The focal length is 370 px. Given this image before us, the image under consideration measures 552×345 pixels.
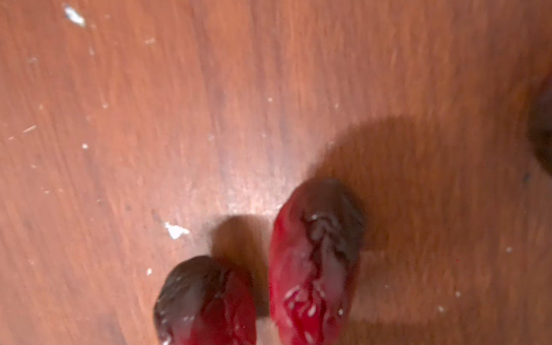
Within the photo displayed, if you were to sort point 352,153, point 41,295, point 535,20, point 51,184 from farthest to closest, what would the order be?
point 41,295 > point 51,184 > point 352,153 > point 535,20

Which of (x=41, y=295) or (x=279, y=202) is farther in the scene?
(x=41, y=295)

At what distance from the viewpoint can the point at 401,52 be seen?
75 millimetres

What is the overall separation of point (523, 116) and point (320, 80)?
0.042 meters

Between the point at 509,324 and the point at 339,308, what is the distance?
1.89 inches

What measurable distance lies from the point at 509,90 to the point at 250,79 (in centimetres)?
5.5

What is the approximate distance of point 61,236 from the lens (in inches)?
5.13

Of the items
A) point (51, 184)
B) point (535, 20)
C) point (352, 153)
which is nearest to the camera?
point (535, 20)

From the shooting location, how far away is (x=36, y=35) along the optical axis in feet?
0.351

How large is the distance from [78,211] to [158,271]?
0.030 m

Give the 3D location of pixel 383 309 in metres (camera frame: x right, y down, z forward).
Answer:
(0.029, 0.034, 0.095)

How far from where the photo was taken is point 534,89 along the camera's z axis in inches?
2.70

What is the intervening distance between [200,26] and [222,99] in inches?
0.60

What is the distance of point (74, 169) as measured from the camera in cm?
11.8

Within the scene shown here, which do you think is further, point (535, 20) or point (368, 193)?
point (368, 193)

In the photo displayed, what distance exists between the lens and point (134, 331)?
5.28 inches

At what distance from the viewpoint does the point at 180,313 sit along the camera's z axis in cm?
8.7

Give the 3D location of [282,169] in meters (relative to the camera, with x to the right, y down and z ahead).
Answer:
(0.002, -0.001, 0.093)

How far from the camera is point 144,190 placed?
0.365 ft

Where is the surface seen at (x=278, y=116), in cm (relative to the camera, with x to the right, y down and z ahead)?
(0.1, -1.2, 9.0)

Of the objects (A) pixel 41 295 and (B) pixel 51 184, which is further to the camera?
(A) pixel 41 295

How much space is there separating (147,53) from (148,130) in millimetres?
18

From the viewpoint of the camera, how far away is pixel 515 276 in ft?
0.263
